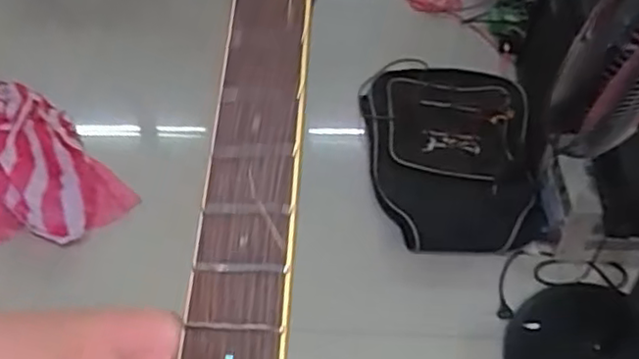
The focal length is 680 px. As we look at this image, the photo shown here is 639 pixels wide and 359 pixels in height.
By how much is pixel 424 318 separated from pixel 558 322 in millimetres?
288

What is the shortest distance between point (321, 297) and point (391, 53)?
3.637 ft

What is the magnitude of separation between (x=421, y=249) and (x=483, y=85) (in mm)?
664

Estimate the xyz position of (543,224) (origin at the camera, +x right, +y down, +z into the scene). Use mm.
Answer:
(550, 110, 1660)

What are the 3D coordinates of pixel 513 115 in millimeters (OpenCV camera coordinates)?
(561, -186, 1959)

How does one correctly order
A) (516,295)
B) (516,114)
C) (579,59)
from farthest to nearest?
(516,114) > (516,295) > (579,59)

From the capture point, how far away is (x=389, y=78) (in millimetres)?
2023

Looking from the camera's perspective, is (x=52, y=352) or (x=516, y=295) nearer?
(x=52, y=352)

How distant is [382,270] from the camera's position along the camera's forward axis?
161.6cm

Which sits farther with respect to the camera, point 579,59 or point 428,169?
point 428,169

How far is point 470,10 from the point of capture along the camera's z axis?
2.312 metres

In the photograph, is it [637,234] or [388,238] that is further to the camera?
[388,238]

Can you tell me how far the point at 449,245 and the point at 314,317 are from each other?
0.391 m

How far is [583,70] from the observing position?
1072 millimetres

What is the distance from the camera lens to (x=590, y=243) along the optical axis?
5.173ft

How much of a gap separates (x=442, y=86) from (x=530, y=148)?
0.386 metres

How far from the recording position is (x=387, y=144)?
1815mm

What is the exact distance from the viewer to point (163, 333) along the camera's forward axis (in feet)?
0.999

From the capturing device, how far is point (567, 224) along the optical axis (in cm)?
155.8

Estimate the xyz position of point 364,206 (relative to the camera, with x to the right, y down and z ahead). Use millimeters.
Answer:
(113, 68, 1714)

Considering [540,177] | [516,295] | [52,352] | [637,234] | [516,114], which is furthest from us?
[516,114]

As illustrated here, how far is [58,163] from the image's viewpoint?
5.941 feet

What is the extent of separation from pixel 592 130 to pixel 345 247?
74.1 centimetres
